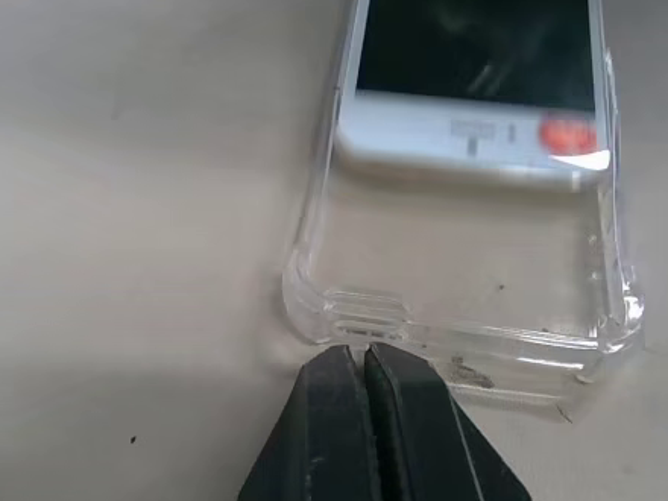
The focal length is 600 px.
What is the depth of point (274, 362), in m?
0.106
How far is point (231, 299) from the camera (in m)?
0.113
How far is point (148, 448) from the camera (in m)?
0.099
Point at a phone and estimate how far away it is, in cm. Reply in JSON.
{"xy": [475, 73], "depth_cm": 12.6}
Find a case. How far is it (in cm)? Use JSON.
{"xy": [506, 284], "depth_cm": 11.1}
